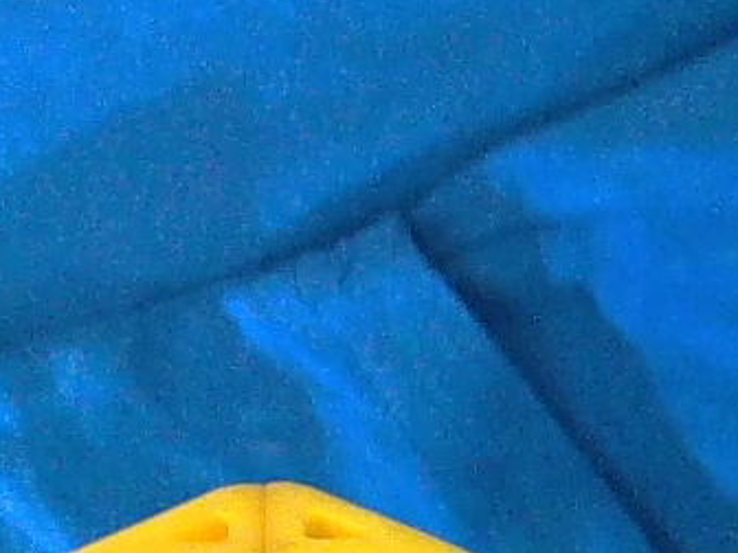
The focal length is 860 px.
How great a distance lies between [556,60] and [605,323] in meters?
0.040

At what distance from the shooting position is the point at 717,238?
12.6 centimetres

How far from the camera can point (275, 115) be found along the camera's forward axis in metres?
0.146

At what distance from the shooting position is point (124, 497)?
148mm

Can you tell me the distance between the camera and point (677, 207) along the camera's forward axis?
0.126m

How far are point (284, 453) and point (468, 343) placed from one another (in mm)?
37

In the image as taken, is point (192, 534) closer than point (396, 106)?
Yes

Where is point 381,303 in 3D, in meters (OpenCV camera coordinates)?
(0.002, 0.004, 0.139)

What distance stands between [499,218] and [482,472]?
0.039 metres

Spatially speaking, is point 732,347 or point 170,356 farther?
point 170,356

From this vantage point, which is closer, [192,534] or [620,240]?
[192,534]

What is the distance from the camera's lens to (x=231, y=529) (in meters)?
0.081

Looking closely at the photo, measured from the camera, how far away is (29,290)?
16.6 centimetres

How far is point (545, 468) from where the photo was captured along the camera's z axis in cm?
13.6

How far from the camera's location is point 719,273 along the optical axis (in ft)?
0.420

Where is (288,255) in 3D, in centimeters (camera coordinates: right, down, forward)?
(-1.4, -0.4, 14.8)

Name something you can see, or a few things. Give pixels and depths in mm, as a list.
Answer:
- blue cloth [108,148]: 157 mm

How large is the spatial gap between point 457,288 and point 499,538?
3.8cm
